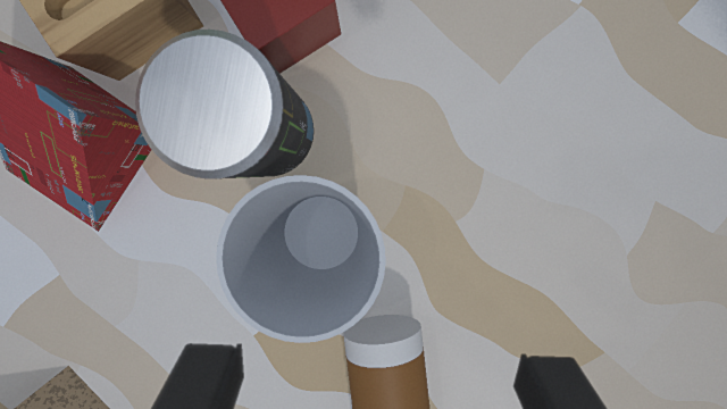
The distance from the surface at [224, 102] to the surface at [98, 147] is 115 millimetres.
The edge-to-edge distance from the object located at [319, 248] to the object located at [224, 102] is 7 millimetres.
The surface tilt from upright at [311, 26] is 0°.
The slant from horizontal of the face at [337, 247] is 0°.
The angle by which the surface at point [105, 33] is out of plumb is 1°.
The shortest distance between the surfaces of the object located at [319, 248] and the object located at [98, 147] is 94 millimetres.
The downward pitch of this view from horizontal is 86°.
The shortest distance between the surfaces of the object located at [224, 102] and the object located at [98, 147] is 44 millimetres.
